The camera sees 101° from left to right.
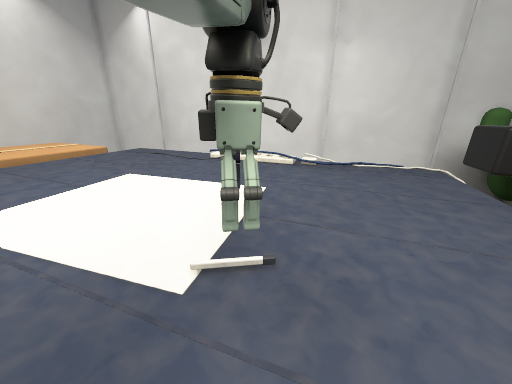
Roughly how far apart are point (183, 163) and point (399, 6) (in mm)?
1593

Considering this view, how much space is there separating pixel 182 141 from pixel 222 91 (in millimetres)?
2028

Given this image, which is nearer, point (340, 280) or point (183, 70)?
point (340, 280)

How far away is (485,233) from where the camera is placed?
481mm

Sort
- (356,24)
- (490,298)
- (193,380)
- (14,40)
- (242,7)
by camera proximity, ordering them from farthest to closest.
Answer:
(14,40) > (356,24) > (490,298) > (193,380) > (242,7)

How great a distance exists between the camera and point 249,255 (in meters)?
0.393

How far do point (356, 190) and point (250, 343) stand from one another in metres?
0.660

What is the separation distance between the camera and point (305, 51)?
1.514 meters

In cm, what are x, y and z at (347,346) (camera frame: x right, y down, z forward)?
(10.3, 17.3, 23.8)

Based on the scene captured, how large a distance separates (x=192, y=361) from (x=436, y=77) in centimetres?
184.7

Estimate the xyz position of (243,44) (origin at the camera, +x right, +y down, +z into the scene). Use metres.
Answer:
(-0.013, -0.152, 0.218)

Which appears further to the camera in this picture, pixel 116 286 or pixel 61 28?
pixel 61 28

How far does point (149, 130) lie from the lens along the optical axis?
7.215 ft

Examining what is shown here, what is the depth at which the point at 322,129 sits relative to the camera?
1.633 metres

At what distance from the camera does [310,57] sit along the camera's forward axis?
4.970 feet

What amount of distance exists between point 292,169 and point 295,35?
3.599 ft

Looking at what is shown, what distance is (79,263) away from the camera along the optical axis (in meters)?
0.361

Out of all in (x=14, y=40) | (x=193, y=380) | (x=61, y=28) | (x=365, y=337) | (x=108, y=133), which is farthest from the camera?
(x=108, y=133)

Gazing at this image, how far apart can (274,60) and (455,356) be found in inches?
71.04

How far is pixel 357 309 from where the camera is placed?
28.4cm

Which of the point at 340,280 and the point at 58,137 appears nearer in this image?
the point at 340,280

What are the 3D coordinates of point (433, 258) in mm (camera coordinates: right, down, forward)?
(328, 123, 392)

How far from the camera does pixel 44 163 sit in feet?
3.677
